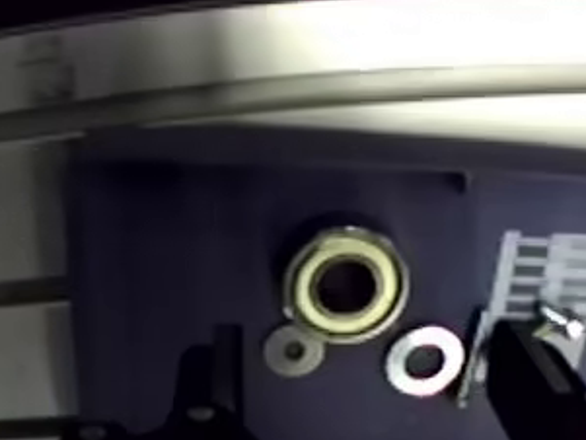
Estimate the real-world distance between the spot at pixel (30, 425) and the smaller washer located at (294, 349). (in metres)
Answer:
Around 0.095 metres
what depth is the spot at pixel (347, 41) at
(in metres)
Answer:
Around 0.191 metres
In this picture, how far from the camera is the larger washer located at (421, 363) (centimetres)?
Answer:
Around 21.9 centimetres
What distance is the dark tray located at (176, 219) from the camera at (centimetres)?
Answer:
Around 20.0 centimetres
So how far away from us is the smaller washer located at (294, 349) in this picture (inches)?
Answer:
Around 8.5 inches
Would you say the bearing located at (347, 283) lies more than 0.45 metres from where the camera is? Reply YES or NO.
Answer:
NO
